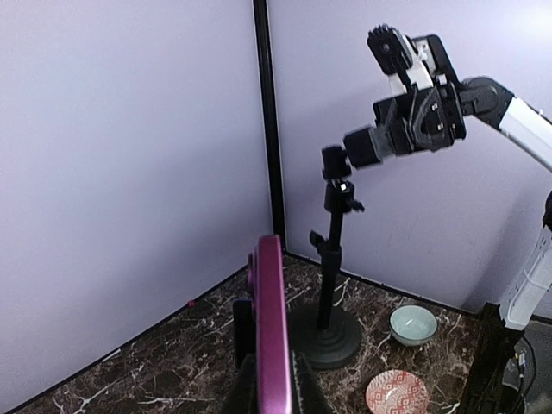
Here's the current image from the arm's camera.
**Compute the depth of point (185, 82) in camera coordinates. Reply in plain English.**
Depth: 0.674 metres.

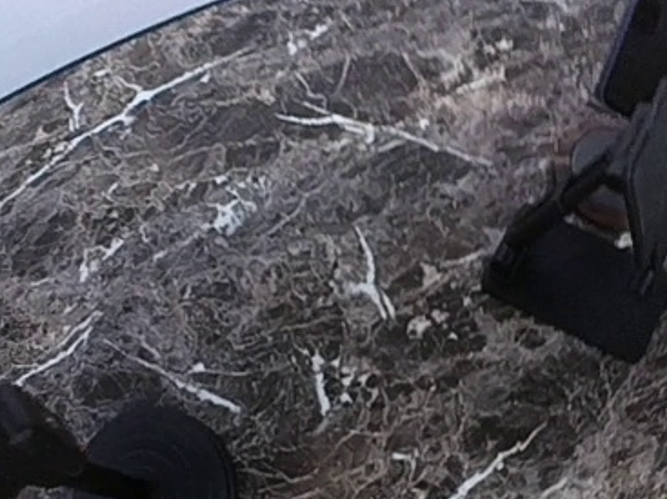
**Compute the depth of point (587, 118) in camera coordinates. Reply in plain English.**
Depth: 0.439 metres.

